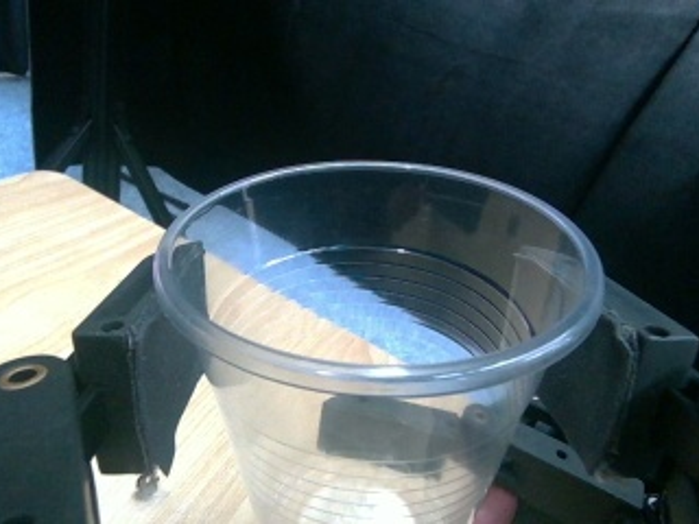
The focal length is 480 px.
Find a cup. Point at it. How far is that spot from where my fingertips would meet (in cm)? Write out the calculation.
Where the fingertips would meet: at (354, 294), depth ≈ 11.4 cm
Cup: at (381, 289), depth ≈ 13.5 cm
Ahead = object depth − fingertip depth = 13.5 − 11.4 = 2.1 cm
Right of the fingertips ≈ 0.9 cm
Down from the fingertips ≈ 0.0 cm
Total distance = √(ahead² + right² + down²) = √(2.1² + 0.9² + 0.0²) = 2.3 cm
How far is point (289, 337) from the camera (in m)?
0.126
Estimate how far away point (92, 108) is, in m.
1.286
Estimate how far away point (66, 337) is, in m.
0.303
